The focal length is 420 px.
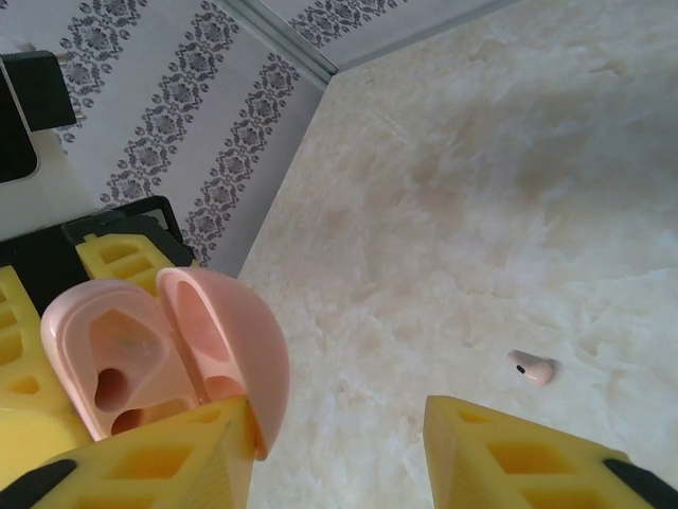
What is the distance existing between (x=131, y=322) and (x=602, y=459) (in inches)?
3.61

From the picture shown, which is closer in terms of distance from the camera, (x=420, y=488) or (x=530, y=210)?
(x=420, y=488)

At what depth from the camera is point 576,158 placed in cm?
31.2

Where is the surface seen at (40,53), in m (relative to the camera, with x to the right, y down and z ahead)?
(-0.095, -0.065, 0.131)

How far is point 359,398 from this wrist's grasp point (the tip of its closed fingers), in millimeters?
307

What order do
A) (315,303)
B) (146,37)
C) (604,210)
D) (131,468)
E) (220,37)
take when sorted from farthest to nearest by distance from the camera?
1. (220,37)
2. (146,37)
3. (315,303)
4. (604,210)
5. (131,468)

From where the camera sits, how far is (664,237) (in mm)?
246

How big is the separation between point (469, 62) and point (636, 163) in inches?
9.72

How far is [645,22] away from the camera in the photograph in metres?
0.313

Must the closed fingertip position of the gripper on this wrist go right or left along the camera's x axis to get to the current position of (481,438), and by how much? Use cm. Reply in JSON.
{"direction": "right", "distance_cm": 2.4}

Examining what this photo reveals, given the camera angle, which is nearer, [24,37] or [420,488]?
[420,488]

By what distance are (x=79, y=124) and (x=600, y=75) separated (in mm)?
670

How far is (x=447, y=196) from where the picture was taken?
0.402 meters

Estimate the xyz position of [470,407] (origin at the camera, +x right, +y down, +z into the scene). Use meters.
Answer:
(0.026, 0.029, 0.082)

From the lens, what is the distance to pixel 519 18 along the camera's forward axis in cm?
42.4

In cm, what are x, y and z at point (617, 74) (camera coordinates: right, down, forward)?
(21.2, -14.0, 31.4)

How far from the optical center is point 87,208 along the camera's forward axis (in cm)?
15.9

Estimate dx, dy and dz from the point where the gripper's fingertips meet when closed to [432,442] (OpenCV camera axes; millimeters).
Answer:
(19, 3, -6)

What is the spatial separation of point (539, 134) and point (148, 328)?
1.154 feet

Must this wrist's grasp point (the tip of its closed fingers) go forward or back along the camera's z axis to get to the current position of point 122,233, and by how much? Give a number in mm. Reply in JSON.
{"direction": "forward", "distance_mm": 42}

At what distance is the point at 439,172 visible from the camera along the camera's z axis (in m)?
0.426

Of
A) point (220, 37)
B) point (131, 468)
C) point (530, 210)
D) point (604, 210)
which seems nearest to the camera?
point (131, 468)

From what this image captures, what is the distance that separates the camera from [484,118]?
0.406 meters

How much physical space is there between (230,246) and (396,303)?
1.523 ft

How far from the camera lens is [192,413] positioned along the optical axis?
0.266 ft

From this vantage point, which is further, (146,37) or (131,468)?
(146,37)
